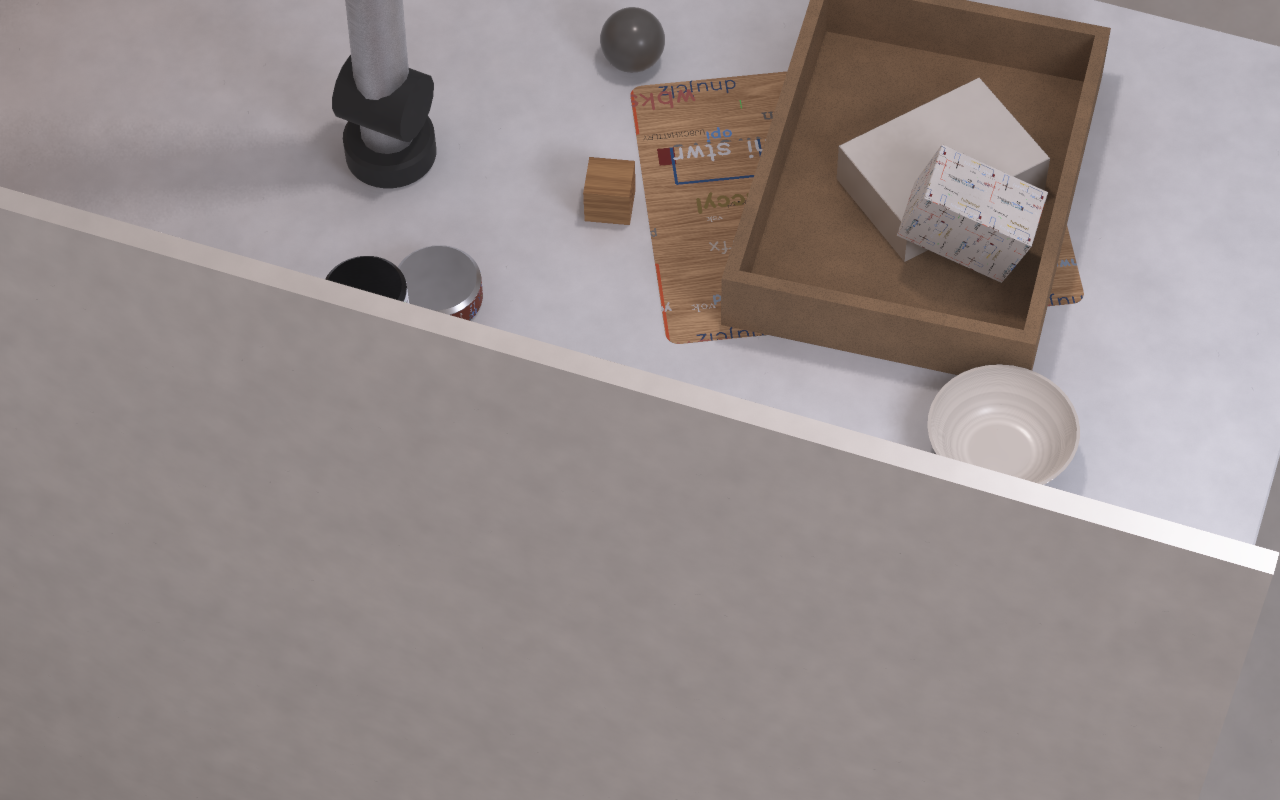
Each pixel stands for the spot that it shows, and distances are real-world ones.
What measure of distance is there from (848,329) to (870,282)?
0.090 meters

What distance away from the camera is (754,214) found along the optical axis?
273.9 centimetres

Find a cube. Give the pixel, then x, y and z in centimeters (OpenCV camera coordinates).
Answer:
[609, 191], at (-3.0, -20.4, 279.5)

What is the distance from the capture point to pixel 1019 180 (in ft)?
8.916

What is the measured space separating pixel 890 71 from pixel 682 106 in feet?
0.713

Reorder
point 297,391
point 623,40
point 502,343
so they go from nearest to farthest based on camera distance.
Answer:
point 502,343 → point 297,391 → point 623,40

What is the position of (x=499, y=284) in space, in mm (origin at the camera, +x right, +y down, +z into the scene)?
(-137, -113, 2790)

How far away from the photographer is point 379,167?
2831 millimetres

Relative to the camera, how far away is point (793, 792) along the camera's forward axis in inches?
105.84

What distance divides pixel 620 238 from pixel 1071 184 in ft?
1.450

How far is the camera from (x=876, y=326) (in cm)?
269.3

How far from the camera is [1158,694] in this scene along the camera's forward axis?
2314 mm

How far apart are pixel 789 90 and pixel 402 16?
394mm

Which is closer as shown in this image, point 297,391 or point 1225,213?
point 297,391

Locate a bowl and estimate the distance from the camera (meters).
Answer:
(1005, 422), 2.687 meters

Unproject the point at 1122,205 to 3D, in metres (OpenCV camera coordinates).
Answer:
(0.478, -0.193, 2.834)

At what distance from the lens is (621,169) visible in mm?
2810

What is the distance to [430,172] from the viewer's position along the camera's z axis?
9.414ft

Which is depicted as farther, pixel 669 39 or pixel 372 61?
pixel 669 39
